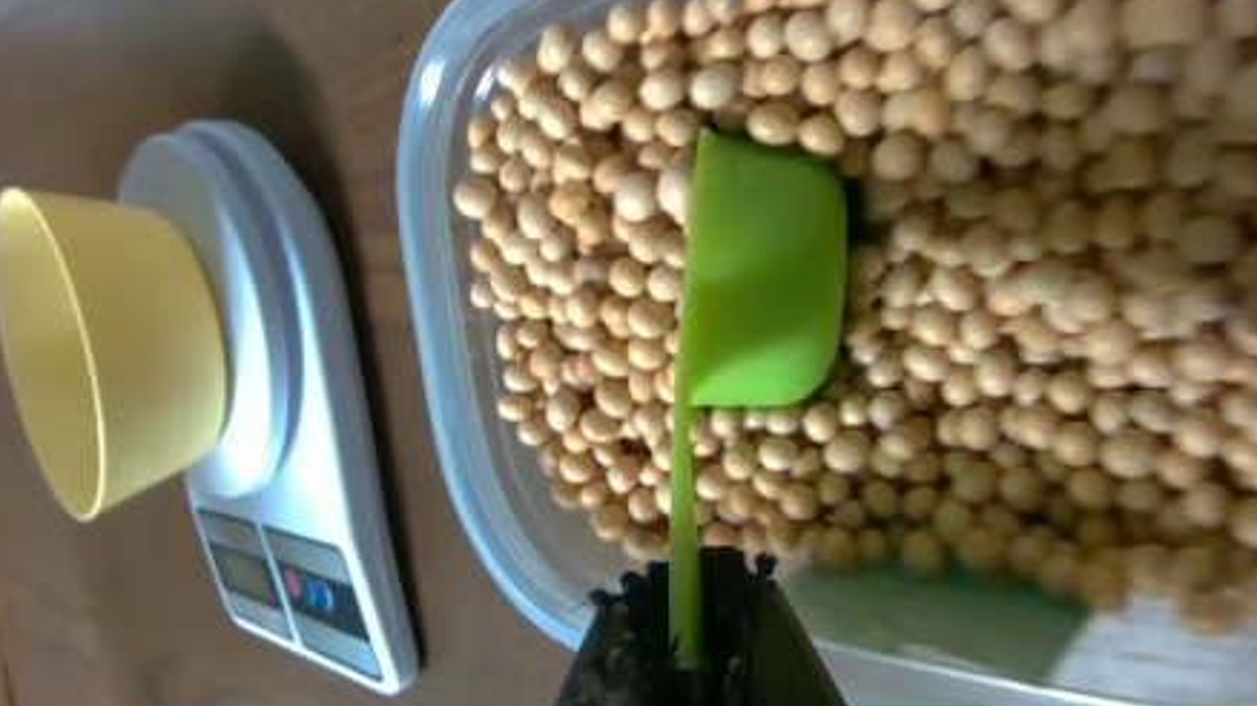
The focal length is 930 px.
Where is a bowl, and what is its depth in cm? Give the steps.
Position in the image: (107, 342)
Edges: (68, 197), (154, 483)
Size in pixels = sqrt((154 - 68)^2 + (483 - 197)^2) = 299 px
Physical size: about 10.1 cm
Distance from the camera = focal length * physical size / size in pixels = 930 * 10.1 / 299 = 31.4 cm
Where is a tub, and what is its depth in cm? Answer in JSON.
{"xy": [509, 532], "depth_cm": 17.3}
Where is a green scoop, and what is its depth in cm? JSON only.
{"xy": [759, 274], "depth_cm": 13.2}
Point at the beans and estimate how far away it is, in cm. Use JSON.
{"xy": [1106, 256], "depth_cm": 12.3}
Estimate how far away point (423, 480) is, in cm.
32.9
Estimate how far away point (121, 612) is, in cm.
62.5
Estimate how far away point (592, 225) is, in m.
0.16
